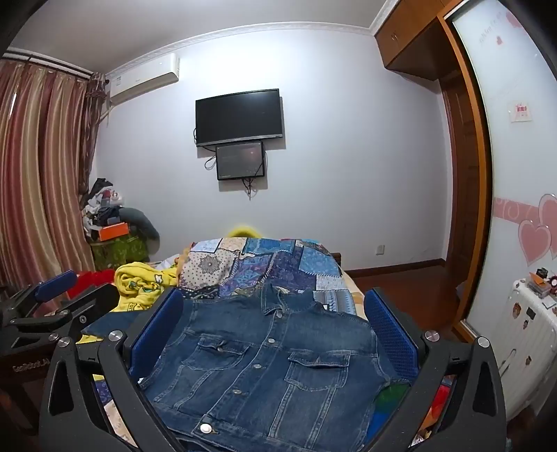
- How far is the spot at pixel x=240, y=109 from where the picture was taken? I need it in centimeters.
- 155.3 centimeters.
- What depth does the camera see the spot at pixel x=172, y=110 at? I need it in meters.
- 1.625 meters.
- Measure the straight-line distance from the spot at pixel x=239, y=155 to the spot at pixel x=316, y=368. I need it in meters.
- 1.575 meters.
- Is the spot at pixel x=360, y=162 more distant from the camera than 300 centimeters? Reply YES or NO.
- NO.
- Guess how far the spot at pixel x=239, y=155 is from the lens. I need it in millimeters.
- 1633 millimeters.
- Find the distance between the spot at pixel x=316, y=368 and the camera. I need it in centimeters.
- 37.1 centimeters.
